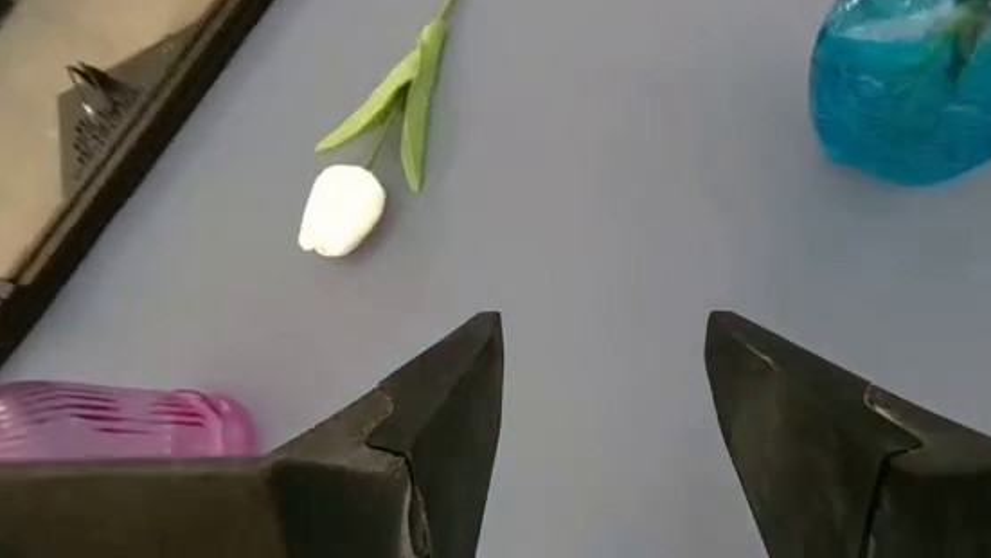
- Would pulling the pink vase at (105, 423) toward the white tulip at (344, 209) mean dragging it to the left in the image?
- No.
- Pulling the white tulip at (344, 209) to centre it in the picture: is the trailing edge its right or left side?
- Left.
- Reading the picture as a north-up map, is the white tulip at (344, 209) further north than the pink vase at (105, 423)?
- Yes.
- Annotating this image, I draw a line starting at the gripper and ending at the pink vase at (105, 423). Does it head right or left?
- Left.
